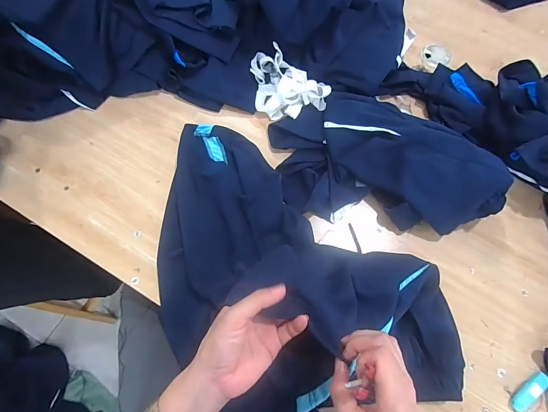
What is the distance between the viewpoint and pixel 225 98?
1.862 feet

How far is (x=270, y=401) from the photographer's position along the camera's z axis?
1.379 feet

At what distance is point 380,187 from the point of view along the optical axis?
1.560 feet

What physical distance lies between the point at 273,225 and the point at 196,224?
4.80 inches

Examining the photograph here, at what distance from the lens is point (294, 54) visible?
21.62 inches

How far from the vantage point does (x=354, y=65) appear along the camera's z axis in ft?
1.737

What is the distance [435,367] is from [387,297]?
0.113 m

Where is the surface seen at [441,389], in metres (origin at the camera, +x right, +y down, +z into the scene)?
(0.226, 0.245, 0.400)

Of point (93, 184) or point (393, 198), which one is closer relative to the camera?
point (393, 198)

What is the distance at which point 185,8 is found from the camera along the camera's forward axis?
1.677ft

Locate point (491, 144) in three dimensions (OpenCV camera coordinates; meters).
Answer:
(0.393, -0.112, 0.515)

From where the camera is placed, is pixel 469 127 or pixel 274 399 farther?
pixel 469 127

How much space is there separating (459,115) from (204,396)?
582 mm

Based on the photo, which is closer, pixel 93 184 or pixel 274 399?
pixel 274 399

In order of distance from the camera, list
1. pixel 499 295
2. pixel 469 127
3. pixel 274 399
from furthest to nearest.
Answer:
1. pixel 469 127
2. pixel 499 295
3. pixel 274 399

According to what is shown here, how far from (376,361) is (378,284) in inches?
6.92

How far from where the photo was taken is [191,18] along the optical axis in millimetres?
523

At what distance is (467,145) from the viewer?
1.462 feet

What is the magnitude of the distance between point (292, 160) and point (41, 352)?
1.180 meters

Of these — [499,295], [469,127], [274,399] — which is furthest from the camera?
[469,127]

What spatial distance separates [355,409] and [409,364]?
0.186m

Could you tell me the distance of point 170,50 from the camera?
0.528 metres

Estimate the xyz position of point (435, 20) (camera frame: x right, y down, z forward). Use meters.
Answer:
(0.367, -0.419, 0.638)
